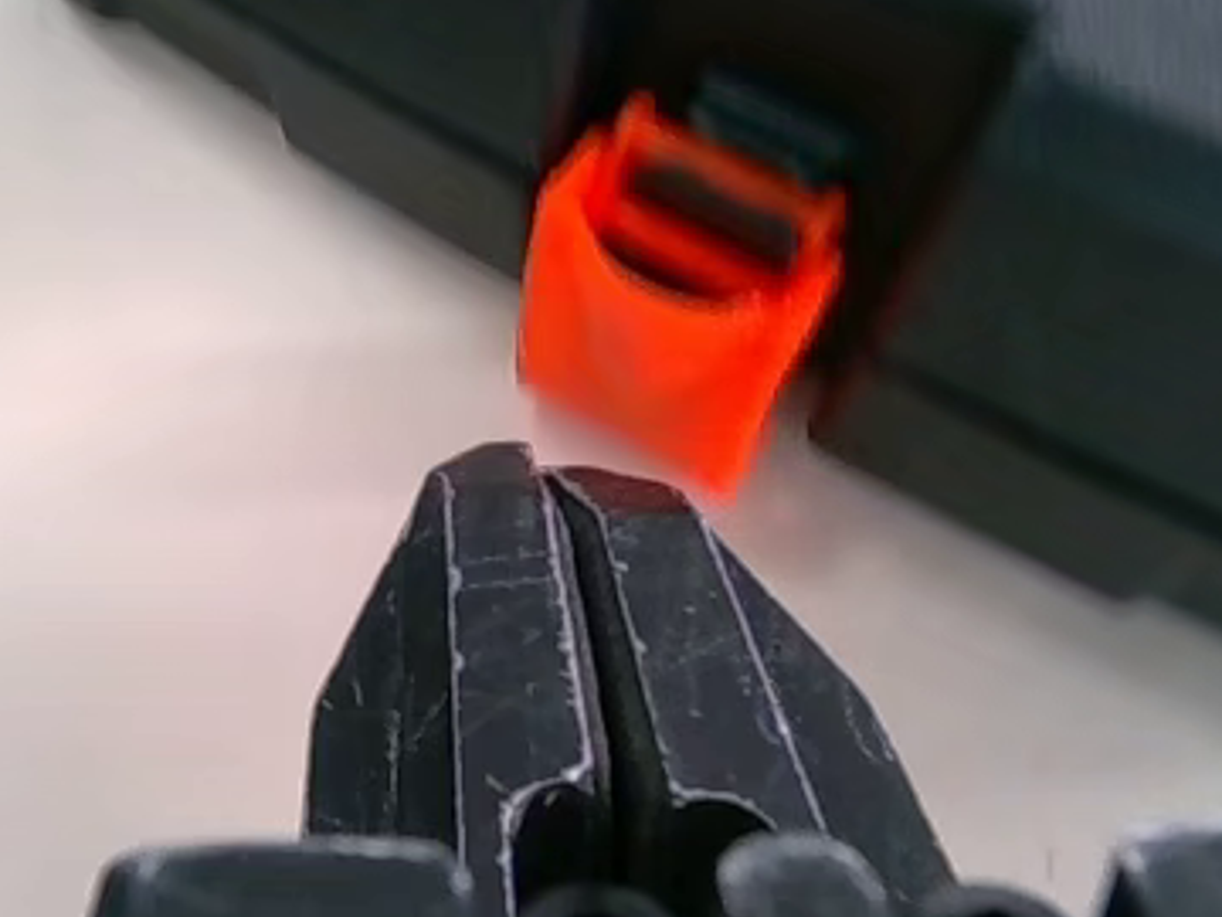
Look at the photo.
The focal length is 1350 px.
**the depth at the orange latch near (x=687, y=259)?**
The depth is 0.137 m.

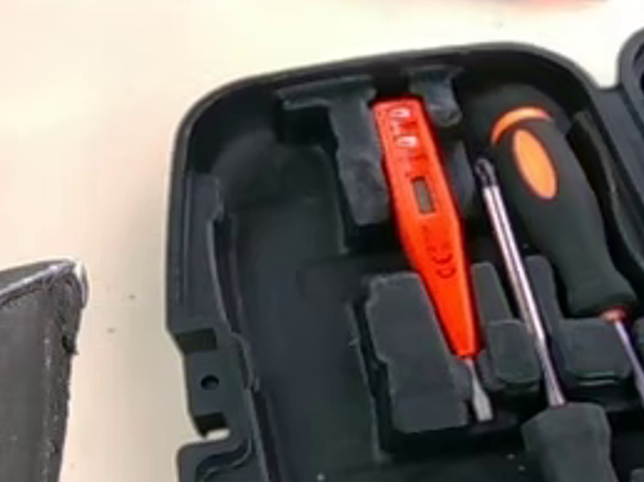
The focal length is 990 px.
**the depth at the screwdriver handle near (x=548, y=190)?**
The depth is 0.298 m.

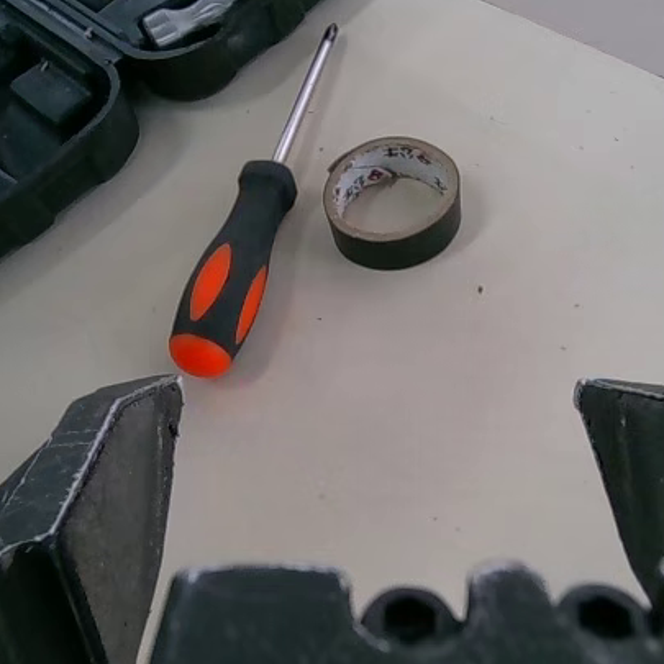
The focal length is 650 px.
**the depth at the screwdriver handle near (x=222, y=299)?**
The depth is 0.224 m.

